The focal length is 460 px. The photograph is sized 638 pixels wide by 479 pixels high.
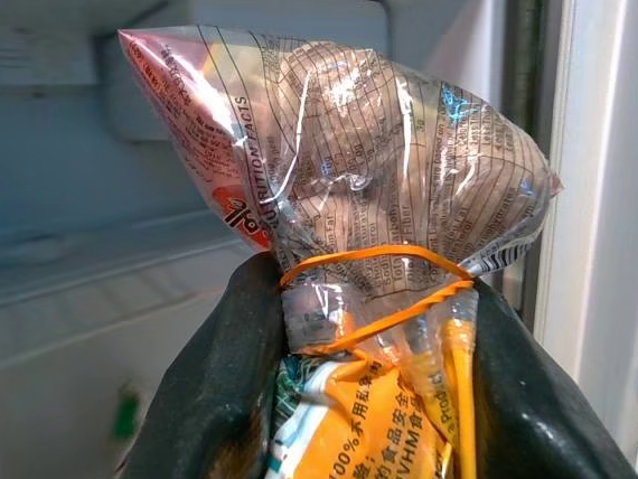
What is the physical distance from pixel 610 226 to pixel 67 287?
0.391 metres

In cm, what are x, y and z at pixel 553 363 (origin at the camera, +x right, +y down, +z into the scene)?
(3.3, 1.7, 6.5)

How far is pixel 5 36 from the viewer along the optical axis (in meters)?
0.381

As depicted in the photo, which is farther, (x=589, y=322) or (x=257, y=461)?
(x=589, y=322)

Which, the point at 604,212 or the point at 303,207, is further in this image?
the point at 604,212

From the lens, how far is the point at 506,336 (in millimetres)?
65

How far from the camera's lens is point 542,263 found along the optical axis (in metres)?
0.314

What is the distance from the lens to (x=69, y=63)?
421 mm

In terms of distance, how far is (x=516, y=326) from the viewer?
0.222 ft

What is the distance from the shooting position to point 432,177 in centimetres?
7.8

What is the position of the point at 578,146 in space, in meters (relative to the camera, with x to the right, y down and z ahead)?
(0.158, -0.057, 0.278)

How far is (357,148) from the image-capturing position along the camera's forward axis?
0.256ft

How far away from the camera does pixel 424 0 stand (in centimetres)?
33.8

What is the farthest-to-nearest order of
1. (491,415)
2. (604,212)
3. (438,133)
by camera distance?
(604,212) > (438,133) > (491,415)

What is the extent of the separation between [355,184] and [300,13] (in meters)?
0.298

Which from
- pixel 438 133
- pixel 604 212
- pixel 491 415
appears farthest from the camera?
pixel 604 212

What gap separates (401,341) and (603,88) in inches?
10.46

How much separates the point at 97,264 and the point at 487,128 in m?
0.393

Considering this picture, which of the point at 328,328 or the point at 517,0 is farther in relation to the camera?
the point at 517,0

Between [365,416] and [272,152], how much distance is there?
0.042m

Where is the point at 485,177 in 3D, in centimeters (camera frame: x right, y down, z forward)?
(2.9, -1.1, 7.9)

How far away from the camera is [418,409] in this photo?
0.064 m

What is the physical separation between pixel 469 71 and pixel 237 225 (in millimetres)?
295
